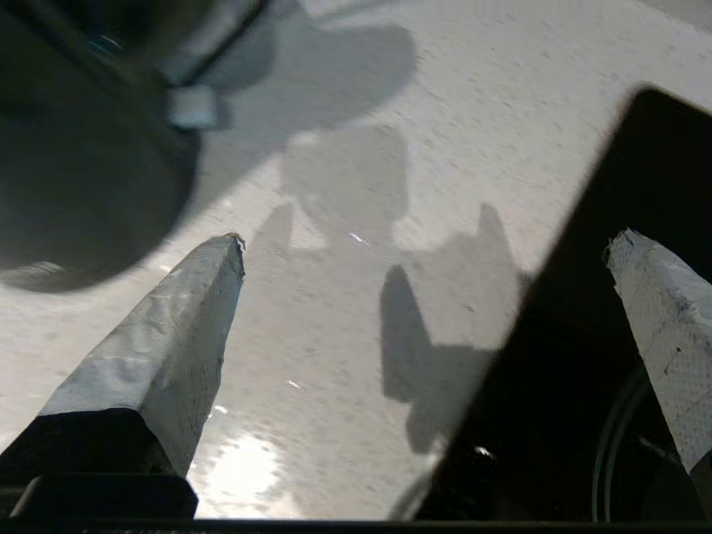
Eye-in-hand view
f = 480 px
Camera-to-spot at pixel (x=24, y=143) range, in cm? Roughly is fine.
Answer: Looks like 17 cm.
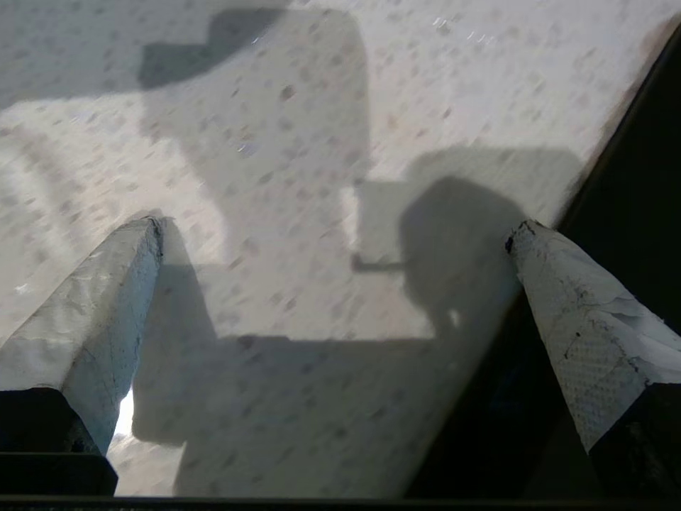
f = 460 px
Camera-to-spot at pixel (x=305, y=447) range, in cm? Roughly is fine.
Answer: Looks like 12 cm.
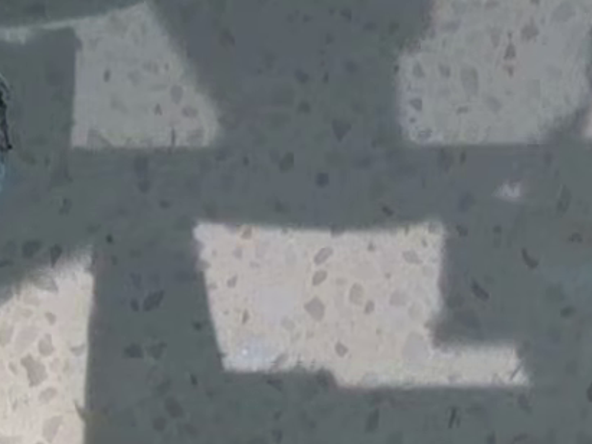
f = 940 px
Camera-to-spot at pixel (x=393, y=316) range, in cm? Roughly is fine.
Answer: Looks like 17 cm.
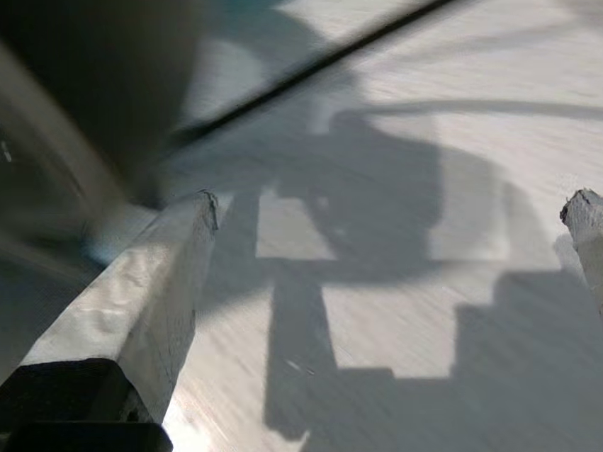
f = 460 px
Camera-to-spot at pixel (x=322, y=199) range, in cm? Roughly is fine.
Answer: Looks like 19 cm.
